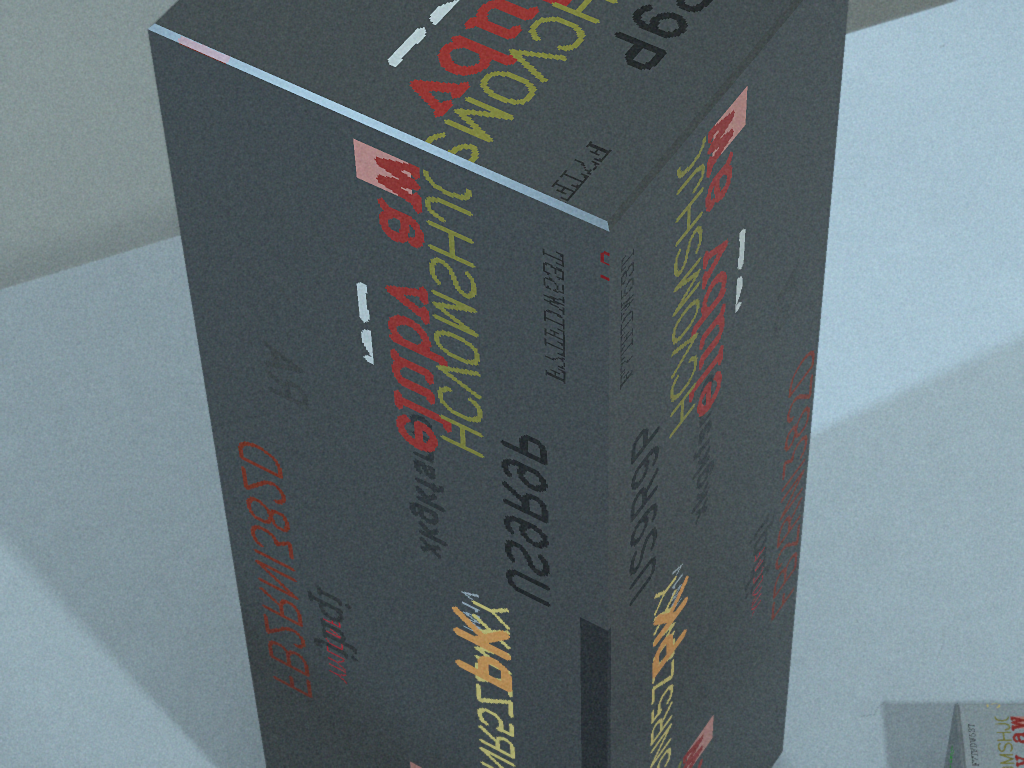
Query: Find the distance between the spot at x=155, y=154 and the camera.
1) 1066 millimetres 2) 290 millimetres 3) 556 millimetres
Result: 1
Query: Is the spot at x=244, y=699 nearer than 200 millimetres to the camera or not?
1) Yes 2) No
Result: 2
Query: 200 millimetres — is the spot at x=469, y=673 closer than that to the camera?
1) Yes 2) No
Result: 2
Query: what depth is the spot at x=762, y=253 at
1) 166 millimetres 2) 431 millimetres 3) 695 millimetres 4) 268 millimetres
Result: 2
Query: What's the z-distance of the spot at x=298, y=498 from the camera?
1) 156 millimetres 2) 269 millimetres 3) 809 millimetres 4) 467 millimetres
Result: 4
